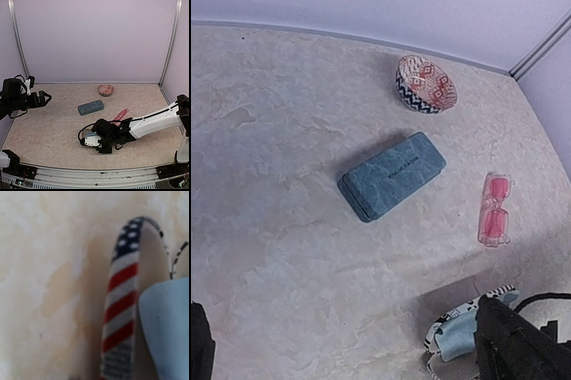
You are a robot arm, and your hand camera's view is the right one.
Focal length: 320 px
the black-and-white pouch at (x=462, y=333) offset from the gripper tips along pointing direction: 5.4 inches
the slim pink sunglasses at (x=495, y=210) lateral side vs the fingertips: Right
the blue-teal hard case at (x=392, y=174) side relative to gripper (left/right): Right
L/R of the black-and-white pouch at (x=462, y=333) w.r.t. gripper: Right
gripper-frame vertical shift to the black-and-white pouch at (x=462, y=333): 9.3 inches down
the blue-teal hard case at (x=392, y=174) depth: 15.6 inches
